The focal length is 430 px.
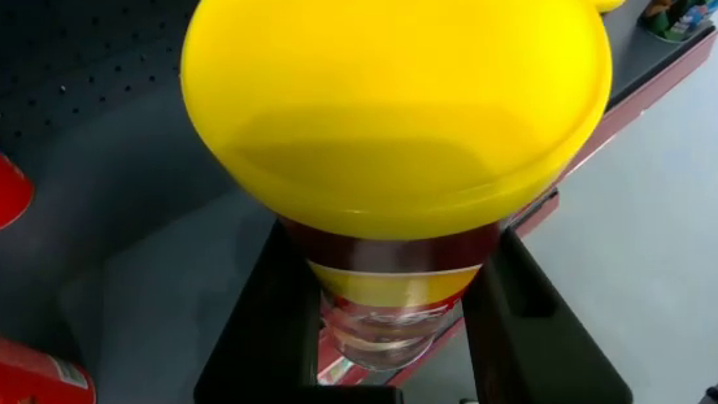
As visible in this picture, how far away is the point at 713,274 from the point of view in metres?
1.140

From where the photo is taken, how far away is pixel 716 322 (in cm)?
111.9

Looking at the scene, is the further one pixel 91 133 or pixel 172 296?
pixel 91 133

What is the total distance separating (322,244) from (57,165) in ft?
1.382

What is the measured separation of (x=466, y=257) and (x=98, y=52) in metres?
0.409

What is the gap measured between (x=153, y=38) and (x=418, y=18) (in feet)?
1.326

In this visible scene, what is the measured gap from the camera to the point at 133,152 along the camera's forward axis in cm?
39.9

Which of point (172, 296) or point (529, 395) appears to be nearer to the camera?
point (529, 395)

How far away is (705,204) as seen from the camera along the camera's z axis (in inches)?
46.57

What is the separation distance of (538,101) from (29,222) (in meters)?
0.422

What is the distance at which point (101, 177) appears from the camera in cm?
38.3

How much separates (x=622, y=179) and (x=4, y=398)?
144.8 cm

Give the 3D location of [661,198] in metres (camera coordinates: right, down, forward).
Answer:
(0.851, -0.011, 1.218)

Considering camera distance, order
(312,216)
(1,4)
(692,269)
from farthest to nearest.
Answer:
(692,269) → (1,4) → (312,216)

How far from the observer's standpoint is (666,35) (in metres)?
0.545

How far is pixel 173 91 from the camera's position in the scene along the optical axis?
44.0 centimetres

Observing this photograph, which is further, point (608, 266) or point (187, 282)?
point (608, 266)

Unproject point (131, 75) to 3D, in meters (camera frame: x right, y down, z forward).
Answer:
(-0.215, -0.119, 0.402)

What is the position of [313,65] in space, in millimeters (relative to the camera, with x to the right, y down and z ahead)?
(-6, -19, 59)

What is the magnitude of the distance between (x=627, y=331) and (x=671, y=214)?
1.139 ft

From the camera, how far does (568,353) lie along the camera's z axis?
69 millimetres

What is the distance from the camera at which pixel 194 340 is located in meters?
0.307

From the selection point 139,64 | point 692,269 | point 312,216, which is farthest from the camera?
point 692,269
